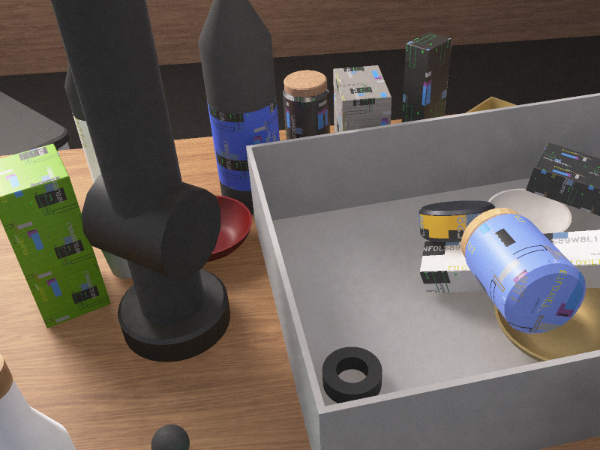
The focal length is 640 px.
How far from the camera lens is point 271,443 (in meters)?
0.60

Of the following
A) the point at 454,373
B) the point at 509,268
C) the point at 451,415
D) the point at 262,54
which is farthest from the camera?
the point at 262,54

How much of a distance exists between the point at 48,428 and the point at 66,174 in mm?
291

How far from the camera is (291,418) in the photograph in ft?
2.03

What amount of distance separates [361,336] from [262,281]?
14.7cm

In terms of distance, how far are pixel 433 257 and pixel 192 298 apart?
0.878ft

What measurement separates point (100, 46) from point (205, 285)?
0.31 metres

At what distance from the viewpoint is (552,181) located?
718mm

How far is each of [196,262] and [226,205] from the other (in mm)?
229

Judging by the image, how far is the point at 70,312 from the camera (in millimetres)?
732

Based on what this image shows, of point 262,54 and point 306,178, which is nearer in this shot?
point 262,54

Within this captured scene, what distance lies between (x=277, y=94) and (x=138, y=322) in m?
2.15

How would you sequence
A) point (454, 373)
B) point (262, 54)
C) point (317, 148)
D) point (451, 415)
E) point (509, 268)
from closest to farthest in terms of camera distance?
point (451, 415) → point (509, 268) → point (454, 373) → point (262, 54) → point (317, 148)

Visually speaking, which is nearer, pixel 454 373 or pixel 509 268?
pixel 509 268

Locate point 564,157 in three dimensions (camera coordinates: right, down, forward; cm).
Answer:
(30.9, -7.8, 74.9)

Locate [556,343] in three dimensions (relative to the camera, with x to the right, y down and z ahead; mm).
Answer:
(266, 123, 665)

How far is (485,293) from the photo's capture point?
733 mm

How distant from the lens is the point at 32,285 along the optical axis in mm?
689

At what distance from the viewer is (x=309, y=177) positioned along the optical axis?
2.724 feet

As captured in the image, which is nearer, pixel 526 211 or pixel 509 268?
pixel 509 268

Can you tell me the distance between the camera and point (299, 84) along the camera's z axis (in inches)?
36.65

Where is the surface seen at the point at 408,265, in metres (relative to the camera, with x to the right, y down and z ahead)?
(0.131, 0.049, 0.777)

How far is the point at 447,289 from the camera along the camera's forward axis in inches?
28.09
